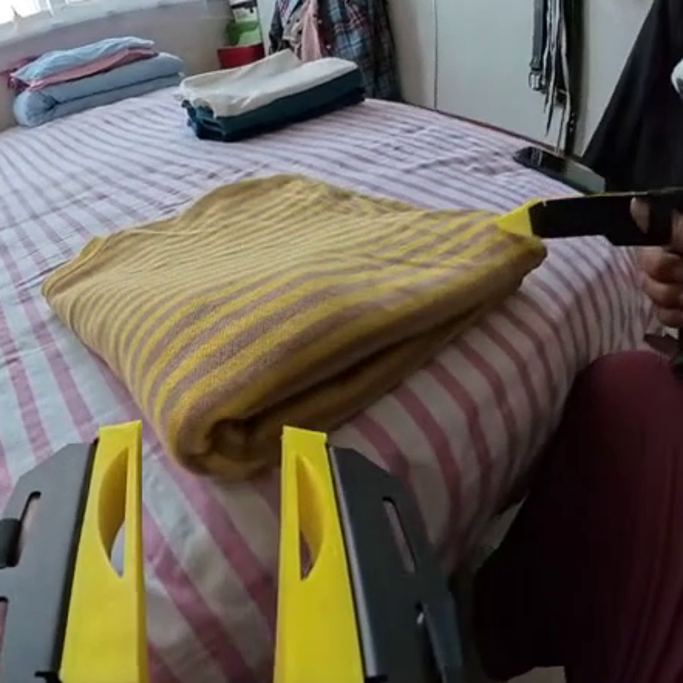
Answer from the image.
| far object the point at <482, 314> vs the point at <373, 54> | The point at <373, 54> |
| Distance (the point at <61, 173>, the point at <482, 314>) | 913mm |
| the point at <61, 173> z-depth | 808mm |
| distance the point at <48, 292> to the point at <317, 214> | 293mm |
